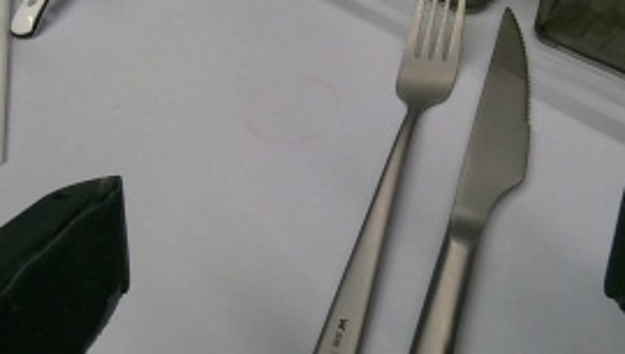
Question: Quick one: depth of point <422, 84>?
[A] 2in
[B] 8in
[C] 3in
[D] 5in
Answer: B

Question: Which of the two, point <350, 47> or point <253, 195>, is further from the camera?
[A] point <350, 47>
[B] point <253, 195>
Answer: A

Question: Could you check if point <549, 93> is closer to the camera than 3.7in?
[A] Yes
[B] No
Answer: B

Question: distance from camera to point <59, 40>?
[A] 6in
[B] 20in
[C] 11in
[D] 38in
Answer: C

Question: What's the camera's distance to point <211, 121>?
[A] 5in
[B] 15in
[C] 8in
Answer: C

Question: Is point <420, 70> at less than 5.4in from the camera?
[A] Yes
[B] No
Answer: B

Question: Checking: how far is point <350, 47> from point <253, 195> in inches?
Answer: 3in

